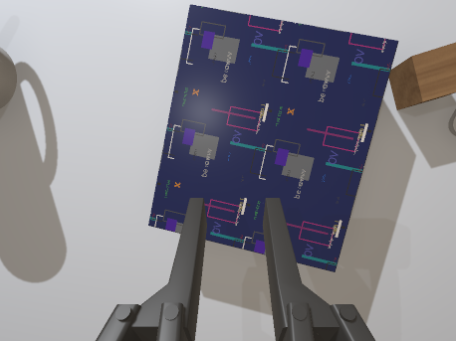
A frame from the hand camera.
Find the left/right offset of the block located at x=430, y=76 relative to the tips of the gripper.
right by 0.136 m

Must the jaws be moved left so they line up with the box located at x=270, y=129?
no

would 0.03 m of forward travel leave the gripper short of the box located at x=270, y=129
yes

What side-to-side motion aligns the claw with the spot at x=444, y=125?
right by 0.173 m

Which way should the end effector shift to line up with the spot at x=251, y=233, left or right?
right

